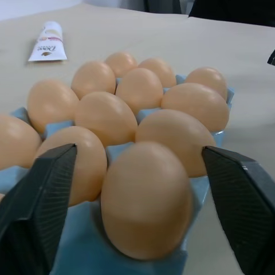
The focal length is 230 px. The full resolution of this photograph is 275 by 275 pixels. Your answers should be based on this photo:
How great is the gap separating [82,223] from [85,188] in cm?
1.6

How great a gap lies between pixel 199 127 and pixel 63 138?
0.239 ft

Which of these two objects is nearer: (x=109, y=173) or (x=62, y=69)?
(x=109, y=173)

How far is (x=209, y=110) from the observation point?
160 mm

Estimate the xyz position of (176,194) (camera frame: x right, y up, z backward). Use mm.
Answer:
(15, -22, -90)

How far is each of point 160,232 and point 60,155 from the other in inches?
1.88

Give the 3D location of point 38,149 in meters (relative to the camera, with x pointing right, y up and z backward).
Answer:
(-0.062, -0.007, -0.136)

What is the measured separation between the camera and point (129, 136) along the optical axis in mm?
142

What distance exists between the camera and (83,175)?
10.4cm

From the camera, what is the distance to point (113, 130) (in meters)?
0.140

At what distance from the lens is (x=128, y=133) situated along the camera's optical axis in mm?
142

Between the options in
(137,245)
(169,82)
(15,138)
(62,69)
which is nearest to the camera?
(137,245)

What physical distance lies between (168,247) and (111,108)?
8.9cm

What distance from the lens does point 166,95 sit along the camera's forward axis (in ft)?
0.592

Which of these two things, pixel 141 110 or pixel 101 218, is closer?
pixel 101 218

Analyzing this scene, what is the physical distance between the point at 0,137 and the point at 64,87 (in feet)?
0.205

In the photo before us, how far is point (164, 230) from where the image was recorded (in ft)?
0.283

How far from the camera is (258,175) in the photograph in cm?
7.2

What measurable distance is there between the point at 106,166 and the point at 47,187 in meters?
0.051

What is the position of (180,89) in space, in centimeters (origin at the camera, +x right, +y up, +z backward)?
(3.2, 3.7, -17.4)

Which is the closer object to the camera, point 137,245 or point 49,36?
point 137,245

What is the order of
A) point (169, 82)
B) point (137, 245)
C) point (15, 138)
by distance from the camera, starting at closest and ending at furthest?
point (137, 245) < point (15, 138) < point (169, 82)

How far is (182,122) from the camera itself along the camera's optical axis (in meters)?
0.125
